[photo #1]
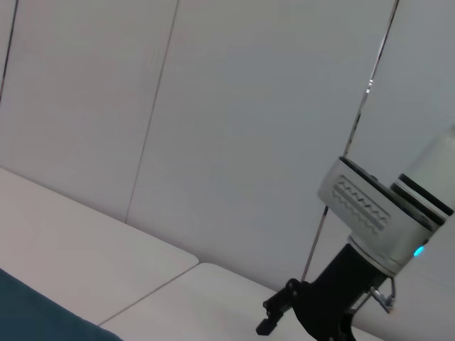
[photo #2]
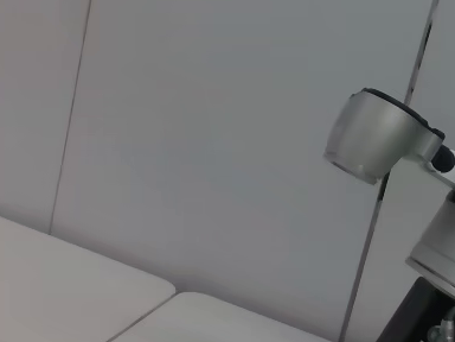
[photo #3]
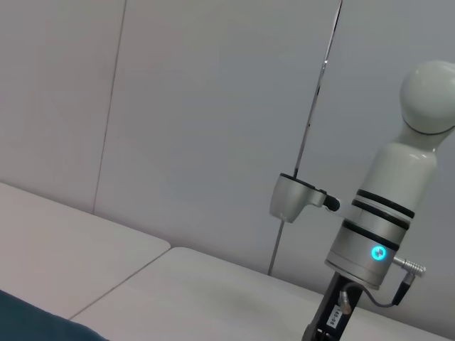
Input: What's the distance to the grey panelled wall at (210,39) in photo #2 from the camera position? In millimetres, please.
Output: approximately 812mm
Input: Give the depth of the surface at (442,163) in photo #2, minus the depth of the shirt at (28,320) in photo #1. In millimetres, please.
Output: -72mm
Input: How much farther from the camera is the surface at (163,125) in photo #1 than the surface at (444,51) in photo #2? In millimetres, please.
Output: 139mm
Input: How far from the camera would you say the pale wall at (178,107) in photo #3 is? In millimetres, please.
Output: approximately 818mm
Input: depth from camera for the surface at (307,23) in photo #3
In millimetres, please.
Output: approximately 732mm
